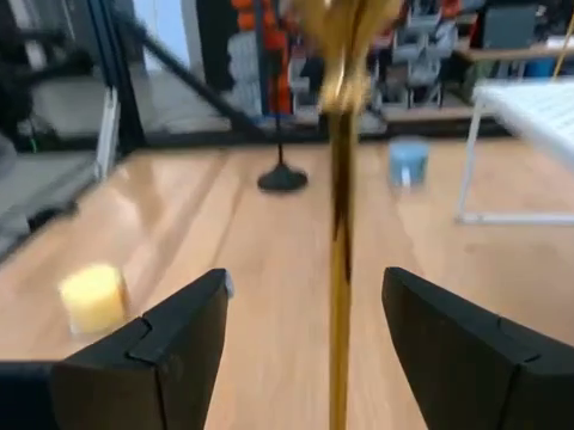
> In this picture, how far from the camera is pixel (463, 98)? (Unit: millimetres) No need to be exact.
About 3556mm.
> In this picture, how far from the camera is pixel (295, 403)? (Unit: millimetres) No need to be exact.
About 239mm.
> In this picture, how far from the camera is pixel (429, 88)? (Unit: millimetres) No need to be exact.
About 2159mm.
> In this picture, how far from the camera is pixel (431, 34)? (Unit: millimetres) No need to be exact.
About 2037mm.
